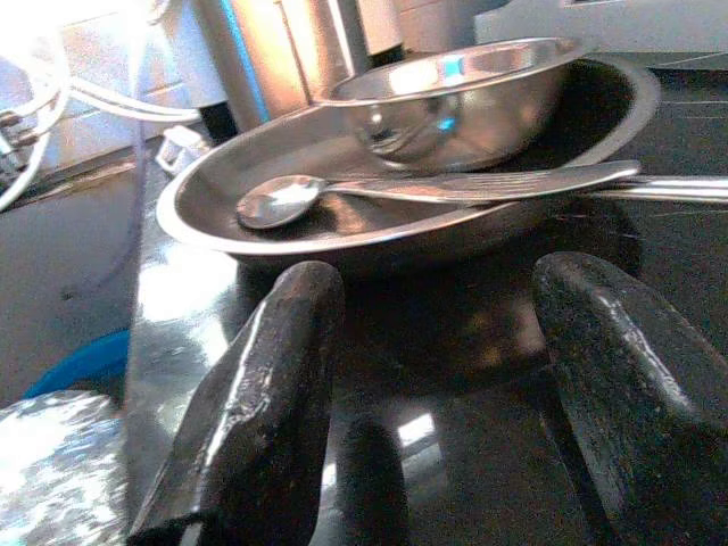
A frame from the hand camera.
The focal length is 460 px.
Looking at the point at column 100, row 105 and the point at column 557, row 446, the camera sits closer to the point at column 557, row 446.
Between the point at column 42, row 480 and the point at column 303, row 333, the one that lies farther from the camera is the point at column 42, row 480.
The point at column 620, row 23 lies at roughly 0.364m from the camera.
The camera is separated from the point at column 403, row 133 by 0.182m.
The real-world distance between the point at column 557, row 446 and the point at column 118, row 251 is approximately 0.493m.
